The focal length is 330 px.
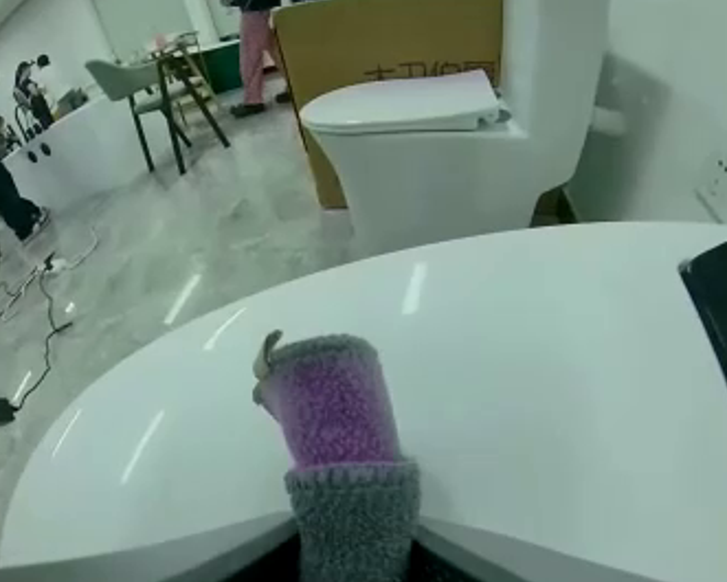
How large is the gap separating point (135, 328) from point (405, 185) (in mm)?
910

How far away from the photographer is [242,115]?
256.9 centimetres

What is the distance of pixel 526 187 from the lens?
637 millimetres

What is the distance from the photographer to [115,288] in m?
1.110

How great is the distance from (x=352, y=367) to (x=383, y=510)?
0.036 m

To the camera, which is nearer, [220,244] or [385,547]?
[385,547]

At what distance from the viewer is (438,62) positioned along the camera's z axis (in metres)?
0.823

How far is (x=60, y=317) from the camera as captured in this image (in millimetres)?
1060

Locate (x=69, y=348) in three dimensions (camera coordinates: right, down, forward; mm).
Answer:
(-1038, 160, 925)

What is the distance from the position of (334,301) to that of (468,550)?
0.154 metres

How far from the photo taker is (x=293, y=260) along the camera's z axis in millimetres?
1044

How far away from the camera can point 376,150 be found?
2.141 ft

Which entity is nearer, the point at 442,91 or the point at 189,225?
the point at 442,91

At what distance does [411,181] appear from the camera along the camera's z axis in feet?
2.270

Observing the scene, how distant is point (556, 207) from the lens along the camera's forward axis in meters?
1.026

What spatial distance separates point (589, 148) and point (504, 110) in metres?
0.357

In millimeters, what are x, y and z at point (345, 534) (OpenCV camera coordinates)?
(-4, 56, 63)

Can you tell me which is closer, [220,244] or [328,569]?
[328,569]

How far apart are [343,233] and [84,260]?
129.7 cm

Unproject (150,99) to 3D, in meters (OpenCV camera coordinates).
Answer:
(-1.228, -1.173, 1.676)

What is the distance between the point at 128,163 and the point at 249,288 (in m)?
1.893

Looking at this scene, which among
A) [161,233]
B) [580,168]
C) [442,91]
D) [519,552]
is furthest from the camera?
[161,233]

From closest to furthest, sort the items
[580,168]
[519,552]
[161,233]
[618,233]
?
[519,552] → [618,233] → [580,168] → [161,233]
